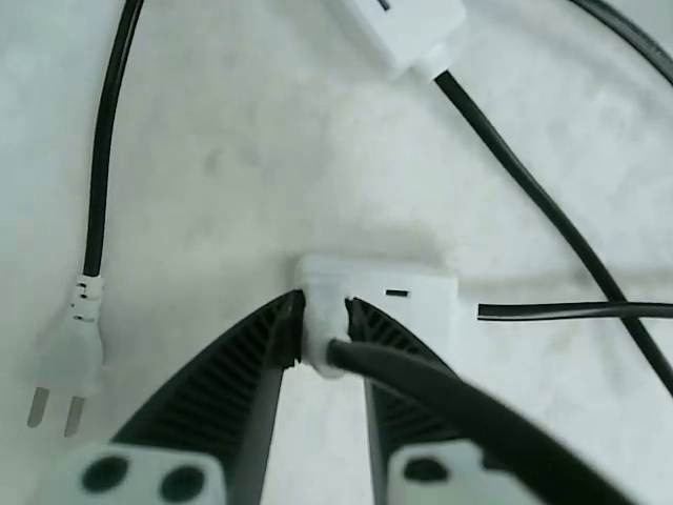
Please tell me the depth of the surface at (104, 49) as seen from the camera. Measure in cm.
16.2
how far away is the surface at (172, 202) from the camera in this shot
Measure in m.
0.164
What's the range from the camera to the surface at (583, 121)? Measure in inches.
6.1
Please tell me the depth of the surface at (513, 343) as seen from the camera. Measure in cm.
16.3
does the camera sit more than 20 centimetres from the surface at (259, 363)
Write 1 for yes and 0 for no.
0
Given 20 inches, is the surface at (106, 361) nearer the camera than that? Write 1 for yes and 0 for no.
1
